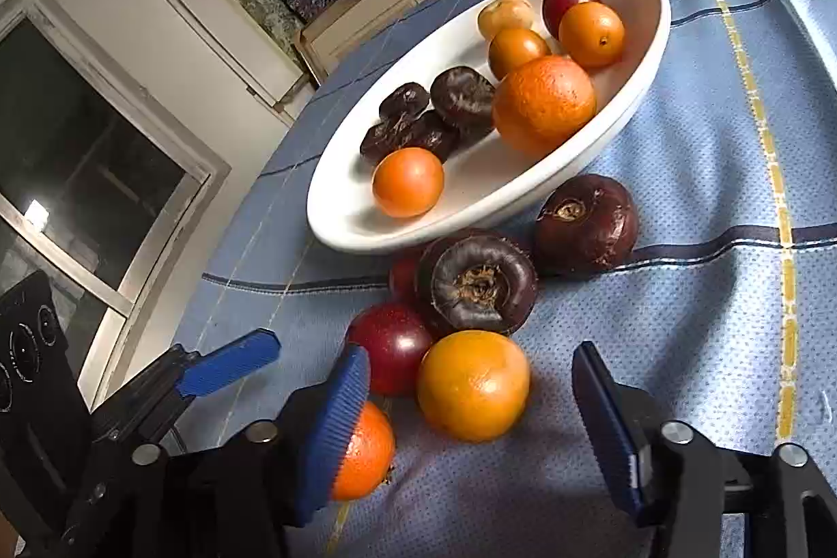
Given the dark fruit at (x=588, y=223) and the plate, return the one closer to the camera. Use a full sentence.
Comparing the dark fruit at (x=588, y=223) with the plate, the nearer to the camera is the dark fruit.
Looking at the picture, what's the actual width of the orange at (x=474, y=374)? Use a full sentence.
Edge to edge, the orange at (x=474, y=374) spans 3.4cm.
how far is the dark fruit at (x=588, y=223) from the plate at (x=345, y=211) in real life
Use a full sentence.
The distance separating the plate at (x=345, y=211) and the dark fruit at (x=588, y=223) is roughly 16.8cm.
the depth at the orange at (x=474, y=374)? Use a full sentence.
The orange at (x=474, y=374) is at a depth of 11.9cm.
